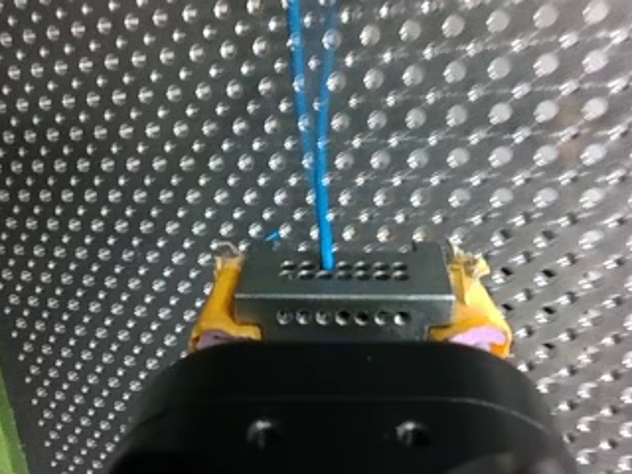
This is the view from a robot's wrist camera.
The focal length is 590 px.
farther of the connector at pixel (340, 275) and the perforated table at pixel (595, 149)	The perforated table.
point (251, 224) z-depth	35.0 cm.
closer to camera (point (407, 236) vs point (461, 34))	Point (461, 34).
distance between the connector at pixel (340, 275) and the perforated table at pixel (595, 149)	19.0 cm.
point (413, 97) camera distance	28.7 cm.
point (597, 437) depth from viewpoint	30.1 cm.
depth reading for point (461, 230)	29.8 cm.
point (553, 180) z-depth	27.2 cm.
